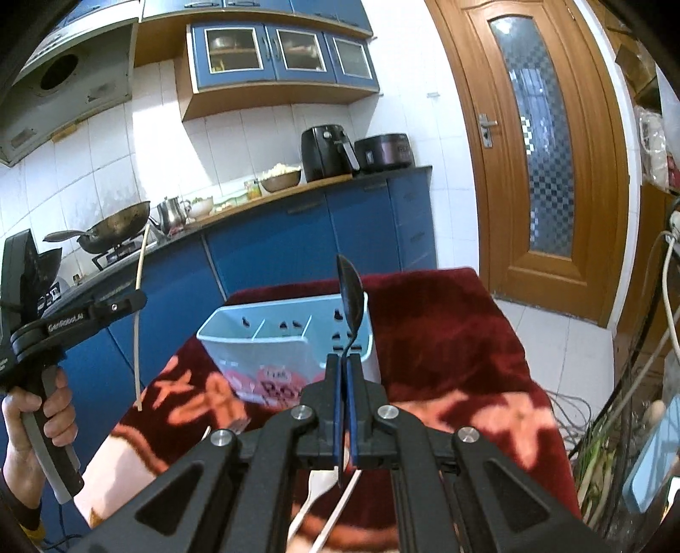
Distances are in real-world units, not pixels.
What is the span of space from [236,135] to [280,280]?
0.85 meters

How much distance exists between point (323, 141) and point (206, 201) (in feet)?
1.97

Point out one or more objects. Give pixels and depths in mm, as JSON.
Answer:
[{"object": "black spoon", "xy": [350, 298], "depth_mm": 120}, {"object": "light blue utensil holder", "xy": [272, 353], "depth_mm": 236}]

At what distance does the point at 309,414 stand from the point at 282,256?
0.82 metres

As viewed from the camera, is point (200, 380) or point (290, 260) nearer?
point (200, 380)

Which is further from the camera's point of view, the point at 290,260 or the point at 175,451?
the point at 290,260

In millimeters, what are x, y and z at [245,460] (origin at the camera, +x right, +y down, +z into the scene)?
(-28, 49, 62)

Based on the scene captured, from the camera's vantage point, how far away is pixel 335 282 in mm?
569

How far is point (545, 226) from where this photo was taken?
98.3 centimetres

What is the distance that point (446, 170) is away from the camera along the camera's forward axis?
125.0 cm

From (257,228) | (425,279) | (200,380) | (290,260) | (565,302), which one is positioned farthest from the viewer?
(565,302)

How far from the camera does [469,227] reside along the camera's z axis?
1318 mm

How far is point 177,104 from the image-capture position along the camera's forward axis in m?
0.81

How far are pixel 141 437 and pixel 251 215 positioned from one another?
2.206 ft

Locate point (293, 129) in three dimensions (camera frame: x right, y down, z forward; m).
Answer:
(-0.269, -0.949, 1.260)

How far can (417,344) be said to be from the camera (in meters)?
0.33

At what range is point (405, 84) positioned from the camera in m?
1.10

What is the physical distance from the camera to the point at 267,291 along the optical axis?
1.986ft
